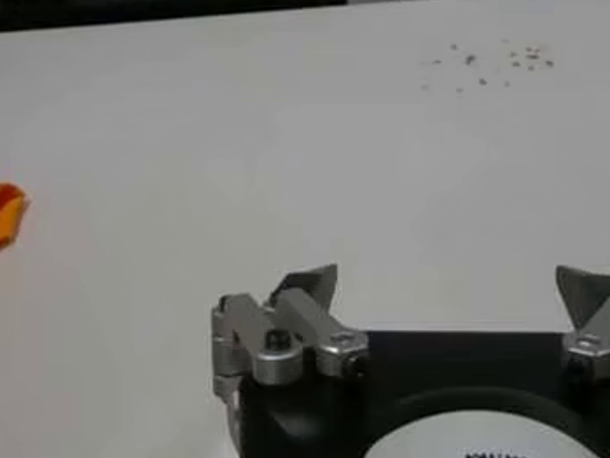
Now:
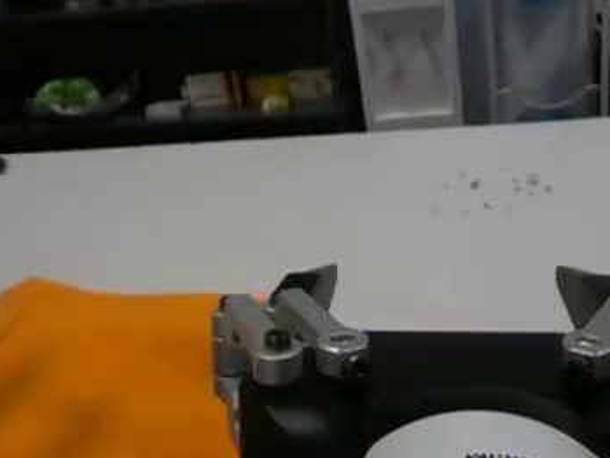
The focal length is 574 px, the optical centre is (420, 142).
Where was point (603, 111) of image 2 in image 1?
out of view
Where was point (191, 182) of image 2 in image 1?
[157, 63]
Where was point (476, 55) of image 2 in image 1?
out of view
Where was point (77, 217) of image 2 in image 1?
[34, 103]
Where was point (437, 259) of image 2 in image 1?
[429, 142]
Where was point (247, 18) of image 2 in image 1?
out of view
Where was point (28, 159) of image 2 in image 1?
out of view
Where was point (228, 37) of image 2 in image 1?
out of view
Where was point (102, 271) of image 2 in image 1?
[64, 162]
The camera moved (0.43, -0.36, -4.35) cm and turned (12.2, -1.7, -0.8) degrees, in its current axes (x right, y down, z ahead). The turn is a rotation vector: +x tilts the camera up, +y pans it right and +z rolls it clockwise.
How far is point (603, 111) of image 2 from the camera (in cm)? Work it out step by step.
Match in image 1: out of view, so can't triangulate
Depth ≈ 172.7 cm
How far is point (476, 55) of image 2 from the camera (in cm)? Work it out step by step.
Match in image 1: out of view, so can't triangulate
Depth ≈ 202.7 cm
